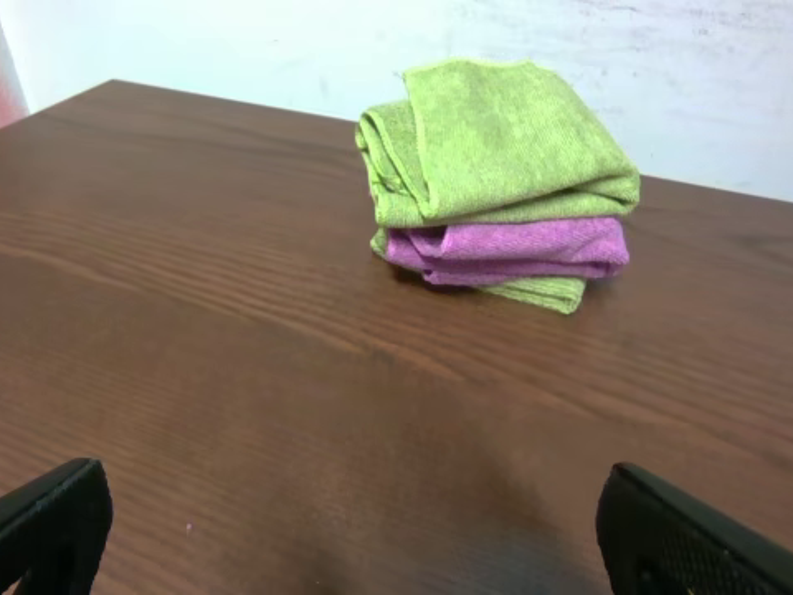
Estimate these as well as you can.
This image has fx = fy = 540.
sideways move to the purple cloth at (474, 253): Right 7.6 cm
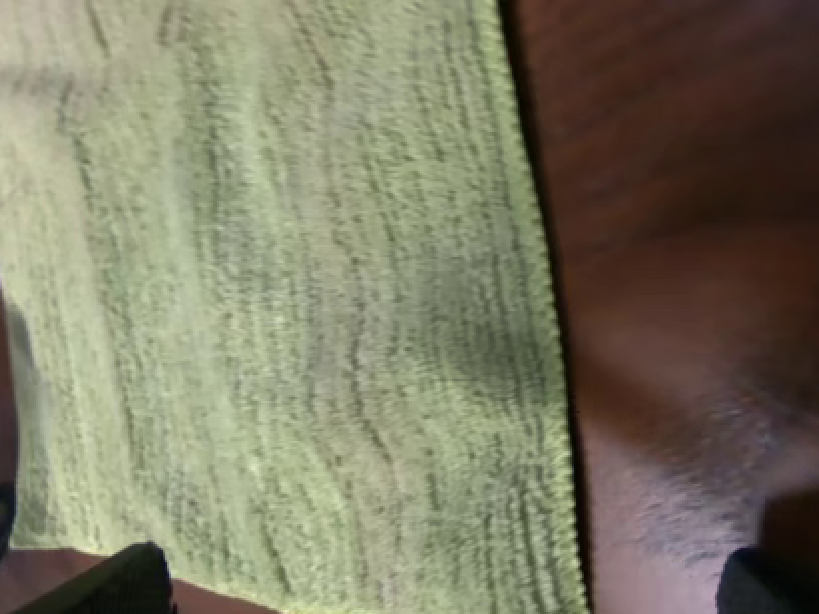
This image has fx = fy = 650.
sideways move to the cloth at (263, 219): Left 4.5 cm
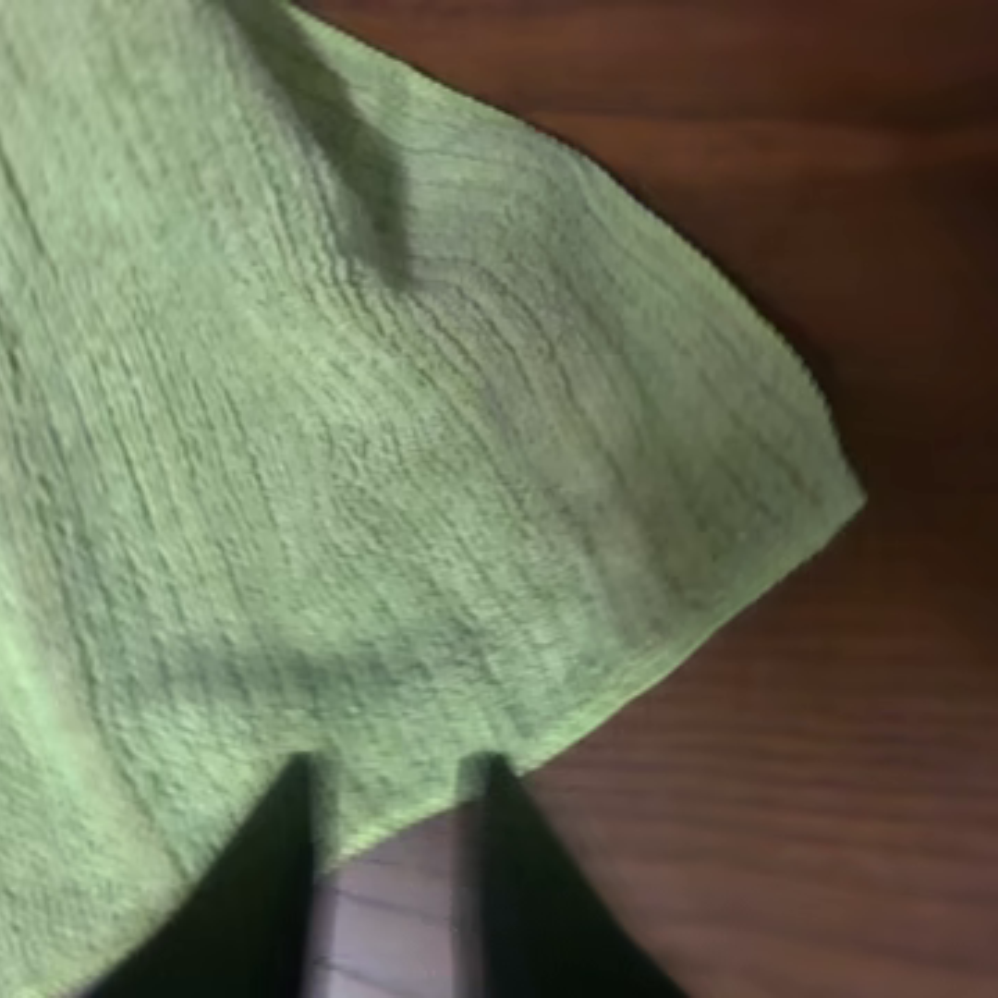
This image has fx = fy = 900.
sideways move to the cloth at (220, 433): Left 4.1 cm
